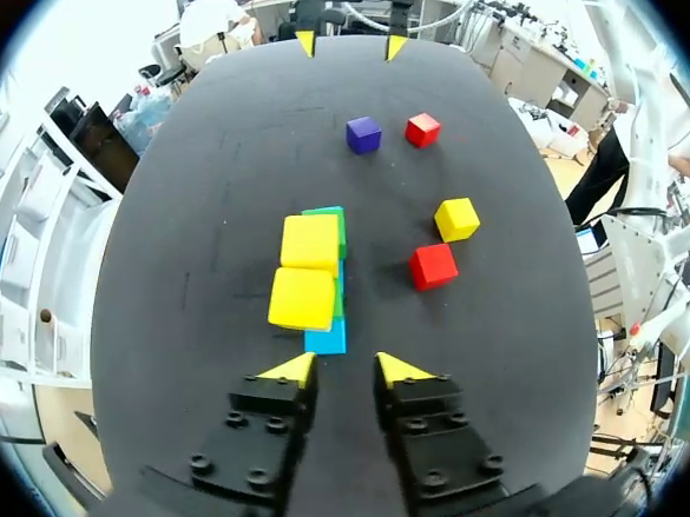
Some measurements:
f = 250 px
<question>Distance from the yellow cubes near <303, 274> to the spot at <494, 285>?
(A) 43 centimetres (B) 9 centimetres (C) 20 centimetres (D) 93 centimetres</question>
<answer>C</answer>
<question>Distance from the spot at <243, 259> to the spot at <424, 298>?
(A) 33 centimetres (B) 110 centimetres (C) 60 centimetres (D) 18 centimetres</question>
<answer>D</answer>
<question>Distance from the spot at <438, 84> to the spot at <402, 355>?
(A) 45 centimetres (B) 10 centimetres (C) 22 centimetres (D) 93 centimetres</question>
<answer>A</answer>
<question>Distance from the spot at <478, 190> to the spot at <545, 256>?
(A) 42 centimetres (B) 6 centimetres (C) 22 centimetres (D) 12 centimetres</question>
<answer>D</answer>
